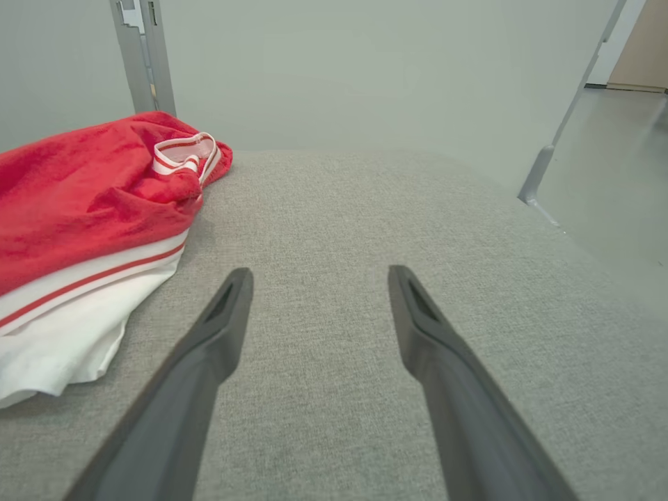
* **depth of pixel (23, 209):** 20.3 centimetres
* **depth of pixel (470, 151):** 90.6 centimetres
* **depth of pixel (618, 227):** 129.3 centimetres
